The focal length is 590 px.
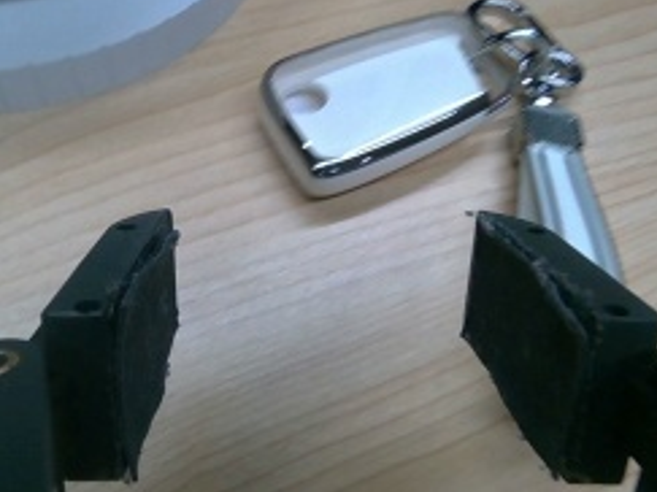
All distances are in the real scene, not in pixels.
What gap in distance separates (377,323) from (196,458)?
0.050 m

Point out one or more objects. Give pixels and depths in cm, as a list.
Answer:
- fob (379, 101): 15.2 cm

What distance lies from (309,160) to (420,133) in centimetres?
3.0

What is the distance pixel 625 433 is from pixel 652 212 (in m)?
0.107

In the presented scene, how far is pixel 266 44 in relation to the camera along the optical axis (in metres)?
0.177

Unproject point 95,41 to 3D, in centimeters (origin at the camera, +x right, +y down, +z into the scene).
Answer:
(-6.3, -5.5, 15.0)

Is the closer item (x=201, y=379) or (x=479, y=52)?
(x=201, y=379)

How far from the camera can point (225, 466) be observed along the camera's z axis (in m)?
0.117

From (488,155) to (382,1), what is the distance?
68 mm

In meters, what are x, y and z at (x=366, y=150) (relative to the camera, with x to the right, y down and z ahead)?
(0.009, -0.024, 0.145)

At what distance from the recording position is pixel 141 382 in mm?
78

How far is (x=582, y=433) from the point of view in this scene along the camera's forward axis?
3.03 inches

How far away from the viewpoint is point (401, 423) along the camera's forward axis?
12.7cm

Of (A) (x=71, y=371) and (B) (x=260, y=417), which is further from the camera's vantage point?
(B) (x=260, y=417)

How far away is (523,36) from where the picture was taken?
18.5 cm

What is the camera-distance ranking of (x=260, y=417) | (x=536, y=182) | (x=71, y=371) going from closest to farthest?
(x=71, y=371), (x=260, y=417), (x=536, y=182)

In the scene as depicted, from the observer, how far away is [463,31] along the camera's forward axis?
16.8 centimetres

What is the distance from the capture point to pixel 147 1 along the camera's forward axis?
16.0 centimetres
